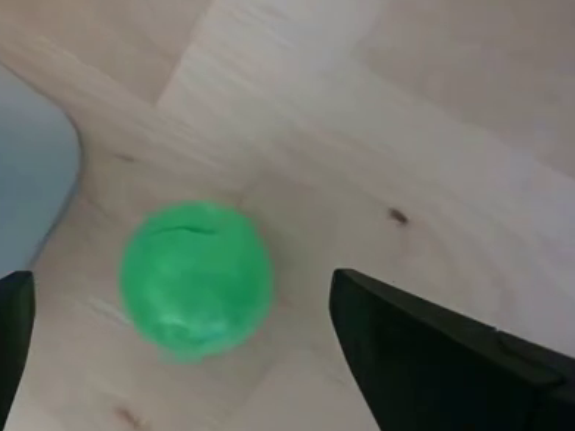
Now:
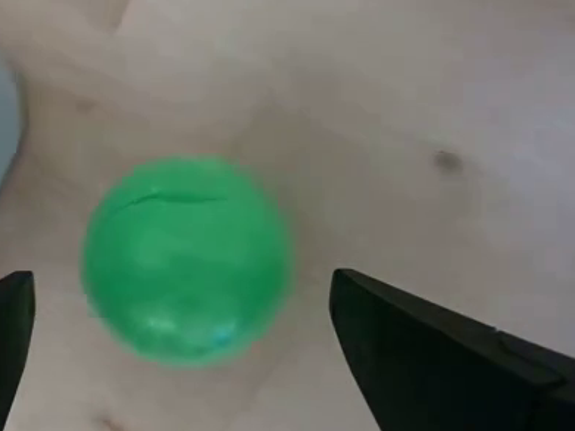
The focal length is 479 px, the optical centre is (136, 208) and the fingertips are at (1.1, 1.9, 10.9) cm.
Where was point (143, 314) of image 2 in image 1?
[160, 312]
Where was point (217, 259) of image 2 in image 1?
[214, 271]
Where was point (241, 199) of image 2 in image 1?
[236, 231]
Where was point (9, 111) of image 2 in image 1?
[72, 159]
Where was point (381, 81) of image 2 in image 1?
[351, 155]
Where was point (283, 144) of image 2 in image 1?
[276, 196]
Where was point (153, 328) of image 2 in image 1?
[166, 324]
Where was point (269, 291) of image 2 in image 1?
[251, 298]
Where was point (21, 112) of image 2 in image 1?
[79, 162]
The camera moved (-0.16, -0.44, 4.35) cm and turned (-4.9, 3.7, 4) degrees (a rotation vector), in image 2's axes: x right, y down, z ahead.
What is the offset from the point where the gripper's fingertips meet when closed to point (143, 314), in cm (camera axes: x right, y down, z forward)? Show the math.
Same point in image 1: (160, 312)
Lens distortion: small
Corrected for the turn = (160, 312) rotated by (4.9, -3.7, -4) degrees = (135, 269)
Parallax in y = 269 - 314 = -45 px
Pixels from centre = 269 - 208 = 61 px
Depth = (focal length * move down - pixels from centre * move ahead) / parallax = (479 * (-0.44) - 61 * 4.35) / (-45) = (-210.76 - 265.35) / (-45) = -476.11 / (-45) = 10.6 cm
Right of the camera = (x - centre x) * depth / focal length = (143 - 136) * 10.6 / 479 = 0.2 cm
Down from the camera = (y - centre y) * depth / focal length = (314 - 208) * 10.6 / 479 = 2.3 cm
From the fingertips = (right, down, depth) - fingertips = (0.2, 2.3, 10.6) - (1.1, 1.9, 10.9) = (-0.9, 0.4, -0.3) cm
Between the fingers? yes
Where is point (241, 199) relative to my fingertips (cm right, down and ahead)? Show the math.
Same point in image 1: (236, 231)
Lens distortion: small
Corrected for the turn = (236, 231) rotated by (4.9, -3.7, -4) degrees = (204, 184)
Parallax in x = 204 - 241 = -37 px
Pixels from centre = 204 - 136 = 68 px
Depth = (focal length * move right - pixels from centre * move ahead) / parallax = (479 * (-0.16) - 68 * 4.35) / (-37) = (-76.64 - 295.8) / (-37) = -372.44 / (-37) = 10.1 cm
Right of the camera = (x - centre x) * depth / focal length = (241 - 136) * 10.1 / 479 = 2.2 cm
Down from the camera = (y - centre y) * depth / focal length = (199 - 208) * 10.1 / 479 = -0.2 cm
From the fingertips = (right, down, depth) - fingertips = (2.2, -0.2, 10.1) - (1.1, 1.9, 10.9) = (1.1, -2.1, -0.8) cm
Between the fingers? no
